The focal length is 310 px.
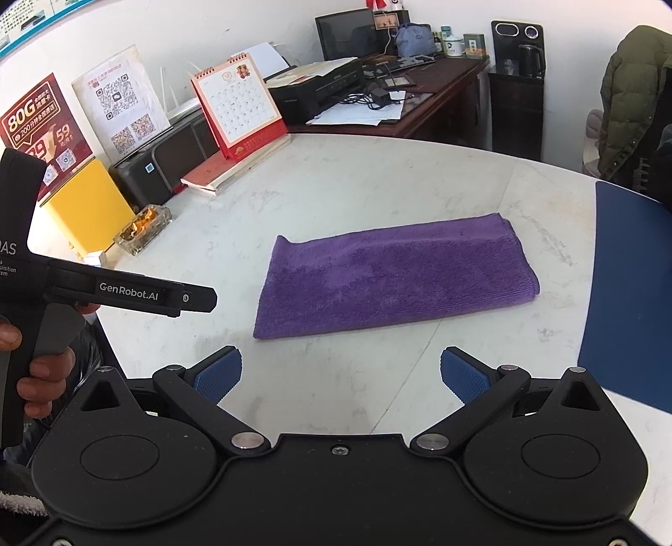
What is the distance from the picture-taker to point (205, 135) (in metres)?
0.768

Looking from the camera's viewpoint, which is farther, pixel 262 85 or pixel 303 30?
pixel 303 30

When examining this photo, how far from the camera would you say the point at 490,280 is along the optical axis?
1.063 ft

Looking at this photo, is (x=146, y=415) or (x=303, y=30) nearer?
(x=146, y=415)

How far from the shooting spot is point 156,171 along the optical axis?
2.299 ft

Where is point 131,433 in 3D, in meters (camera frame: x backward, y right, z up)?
(-0.050, -0.044, -0.033)

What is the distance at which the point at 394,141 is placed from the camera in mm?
640

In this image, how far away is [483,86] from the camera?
4.873 feet

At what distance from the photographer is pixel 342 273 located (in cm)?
39.8

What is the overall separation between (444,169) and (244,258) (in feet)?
1.249

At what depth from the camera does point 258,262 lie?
47.5 cm

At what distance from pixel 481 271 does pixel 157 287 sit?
0.320 meters

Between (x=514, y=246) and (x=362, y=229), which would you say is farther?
(x=362, y=229)

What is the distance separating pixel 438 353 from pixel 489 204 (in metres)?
0.261

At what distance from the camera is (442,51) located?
1.443 metres

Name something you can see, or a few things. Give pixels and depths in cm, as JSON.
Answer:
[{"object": "towel", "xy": [391, 277], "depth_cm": 37.2}]

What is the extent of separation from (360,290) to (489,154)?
396mm

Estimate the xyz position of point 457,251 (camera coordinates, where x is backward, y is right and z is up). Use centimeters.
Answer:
(-36.5, 14.3, 3.1)
